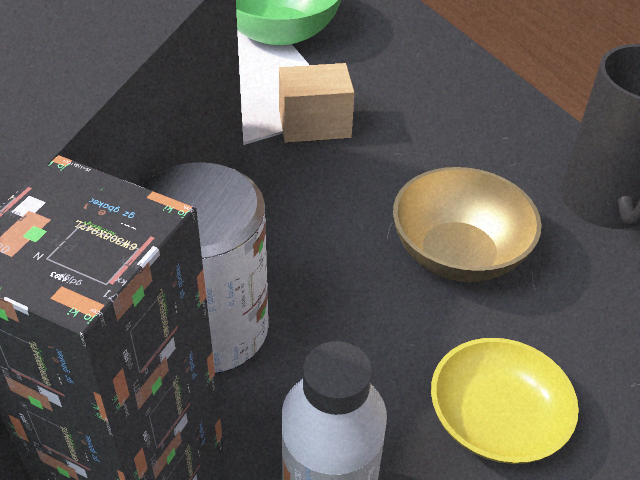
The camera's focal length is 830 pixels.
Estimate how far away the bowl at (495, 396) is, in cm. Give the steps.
Real size ≈ 8.2 cm
Opposite edges: (437, 367), (571, 434)
Apparent size = √((571 − 437)² + (434 − 367)²) = 150 px
Depth = focal length × real size / apparent size = 830 × 8.2 / 150 = 45.4 cm
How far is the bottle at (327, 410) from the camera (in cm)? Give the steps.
Real size ≈ 4.8 cm
Opposite edges: (282, 410), (385, 410)
Apparent size = 385 − 282 = 103 px
Depth = focal length × real size / apparent size = 830 × 4.8 / 103 = 38.7 cm
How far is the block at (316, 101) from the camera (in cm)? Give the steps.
Real size ≈ 5.6 cm
Opposite edges: (279, 104), (353, 100)
Apparent size = √((353 − 279)² + (104 − 100)²) = 74 px
Depth = focal length × real size / apparent size = 830 × 5.6 / 74 = 62.8 cm
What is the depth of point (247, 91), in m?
0.69
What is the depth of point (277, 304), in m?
0.54
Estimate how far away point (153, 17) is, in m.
0.46
